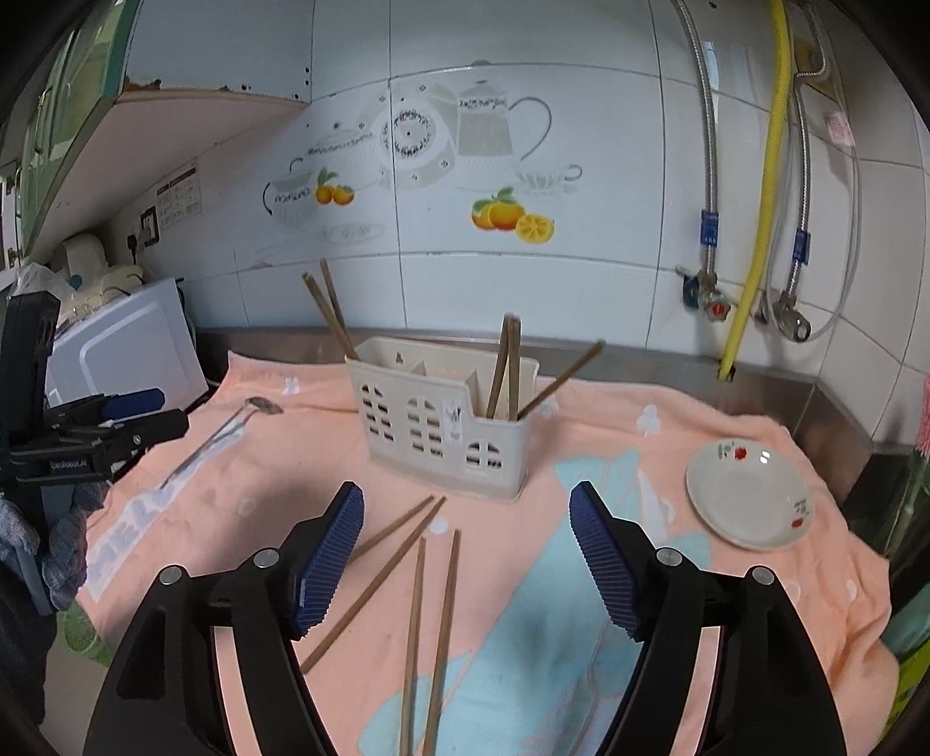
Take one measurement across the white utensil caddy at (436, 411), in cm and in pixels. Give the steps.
True size ≈ 14.8 cm
Opposite edges: (427, 480), (446, 346)
Apparent size = √((446 - 427)² + (480 - 346)²) = 135 px
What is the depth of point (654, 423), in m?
0.433
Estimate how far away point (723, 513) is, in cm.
31.0
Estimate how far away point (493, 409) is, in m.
0.313
